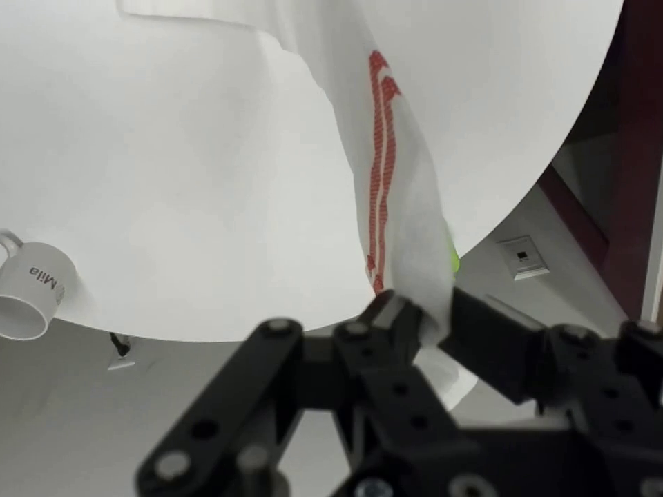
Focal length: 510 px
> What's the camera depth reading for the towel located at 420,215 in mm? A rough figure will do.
160
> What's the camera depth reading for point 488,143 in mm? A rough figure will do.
575
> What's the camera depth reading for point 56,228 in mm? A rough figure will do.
645
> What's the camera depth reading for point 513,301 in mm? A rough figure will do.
956
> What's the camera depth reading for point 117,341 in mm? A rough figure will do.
1240
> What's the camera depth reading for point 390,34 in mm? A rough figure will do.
503
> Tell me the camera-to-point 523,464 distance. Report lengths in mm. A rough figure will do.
87
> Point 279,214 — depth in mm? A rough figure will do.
641
